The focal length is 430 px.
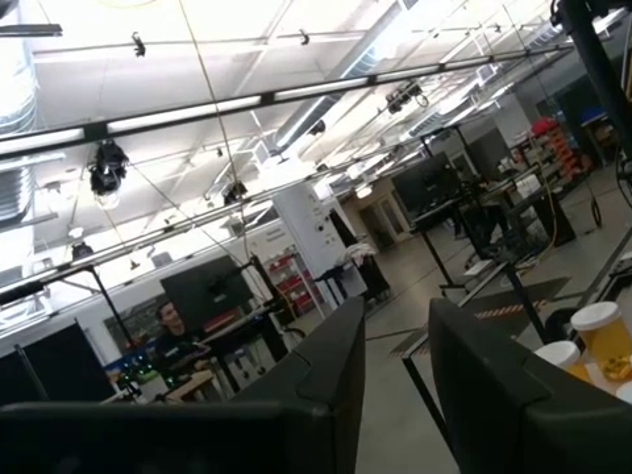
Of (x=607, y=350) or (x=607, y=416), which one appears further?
(x=607, y=350)

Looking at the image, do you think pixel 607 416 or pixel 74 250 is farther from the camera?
pixel 74 250

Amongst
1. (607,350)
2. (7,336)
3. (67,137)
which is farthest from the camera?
(7,336)

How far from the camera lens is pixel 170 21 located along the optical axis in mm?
2868

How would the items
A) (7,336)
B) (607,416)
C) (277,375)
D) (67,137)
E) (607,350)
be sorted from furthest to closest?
(7,336) > (67,137) > (607,350) > (277,375) > (607,416)

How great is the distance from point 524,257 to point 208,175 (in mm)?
3407

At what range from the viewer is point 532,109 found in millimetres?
4770

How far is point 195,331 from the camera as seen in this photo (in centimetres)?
308.0

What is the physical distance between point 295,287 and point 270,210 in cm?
93.6

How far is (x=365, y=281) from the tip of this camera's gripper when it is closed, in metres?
4.682

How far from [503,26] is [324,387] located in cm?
529.6

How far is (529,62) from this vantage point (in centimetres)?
469.5

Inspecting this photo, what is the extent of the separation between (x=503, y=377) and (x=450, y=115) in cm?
530.9

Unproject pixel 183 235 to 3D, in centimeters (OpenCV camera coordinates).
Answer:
(-146.7, -2.0, 495.5)

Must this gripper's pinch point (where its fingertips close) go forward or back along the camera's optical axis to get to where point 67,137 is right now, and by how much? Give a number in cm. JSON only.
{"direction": "forward", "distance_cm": 256.5}

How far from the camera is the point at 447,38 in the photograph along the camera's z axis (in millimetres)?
4361

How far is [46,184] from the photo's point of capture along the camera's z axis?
12.771 feet

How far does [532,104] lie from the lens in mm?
4789

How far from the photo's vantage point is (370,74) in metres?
4.031

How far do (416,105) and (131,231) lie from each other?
11.337 feet

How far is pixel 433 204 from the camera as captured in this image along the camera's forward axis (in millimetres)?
3695

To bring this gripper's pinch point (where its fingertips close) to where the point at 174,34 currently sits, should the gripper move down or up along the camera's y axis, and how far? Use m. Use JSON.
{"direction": "up", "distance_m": 1.382}

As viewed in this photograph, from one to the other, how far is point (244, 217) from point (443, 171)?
7.634 ft

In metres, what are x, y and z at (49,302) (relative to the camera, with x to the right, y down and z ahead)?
(-2.615, 0.646, 4.457)

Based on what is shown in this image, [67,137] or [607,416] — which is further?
[67,137]

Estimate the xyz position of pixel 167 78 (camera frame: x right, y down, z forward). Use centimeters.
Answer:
(-111.3, -120.4, 336.1)

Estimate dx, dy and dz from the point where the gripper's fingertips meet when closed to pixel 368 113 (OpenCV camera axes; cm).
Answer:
(56.7, -139.0, 461.7)
